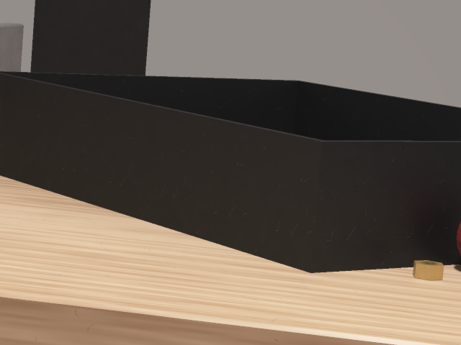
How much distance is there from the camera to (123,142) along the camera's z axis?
108.8 cm

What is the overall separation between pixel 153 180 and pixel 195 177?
1.87 inches

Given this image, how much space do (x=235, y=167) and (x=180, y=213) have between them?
6.5 centimetres

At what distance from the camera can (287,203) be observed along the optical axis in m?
0.95

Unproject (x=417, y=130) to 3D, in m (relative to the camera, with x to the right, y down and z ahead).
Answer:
(0.146, -0.033, 1.291)

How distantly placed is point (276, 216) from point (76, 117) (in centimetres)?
23.1

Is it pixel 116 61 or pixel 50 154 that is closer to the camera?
pixel 50 154

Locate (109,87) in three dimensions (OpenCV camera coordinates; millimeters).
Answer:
(-95, -67, 1301)

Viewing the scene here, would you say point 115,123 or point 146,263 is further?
point 115,123

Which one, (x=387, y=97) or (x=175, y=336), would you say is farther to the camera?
(x=387, y=97)

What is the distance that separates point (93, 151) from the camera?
44.03 inches

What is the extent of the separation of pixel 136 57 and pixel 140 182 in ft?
10.95

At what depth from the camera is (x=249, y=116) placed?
54.59 inches

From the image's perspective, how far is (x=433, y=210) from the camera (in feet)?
3.22

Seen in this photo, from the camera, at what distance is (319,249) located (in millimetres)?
933

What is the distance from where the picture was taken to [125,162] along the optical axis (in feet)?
3.56

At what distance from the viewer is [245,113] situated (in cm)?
138.4
